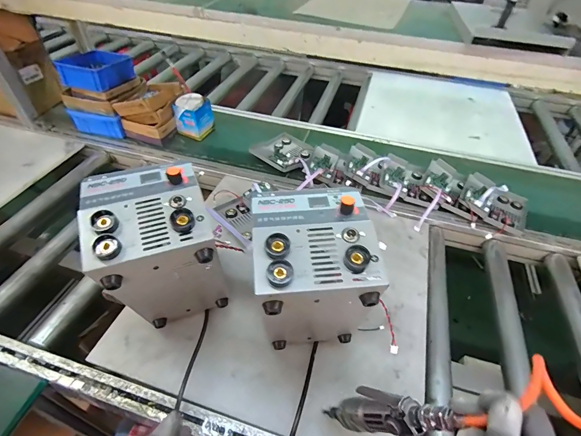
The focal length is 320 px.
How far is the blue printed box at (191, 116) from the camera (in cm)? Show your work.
Opposite edges: (196, 93), (196, 140)
Physical span ≈ 16.0 cm
Span in the image = 140 − 93 = 47 px
Distance = focal length × physical span ÷ span in the image = 320 × 16.0 ÷ 47 = 108.9 cm
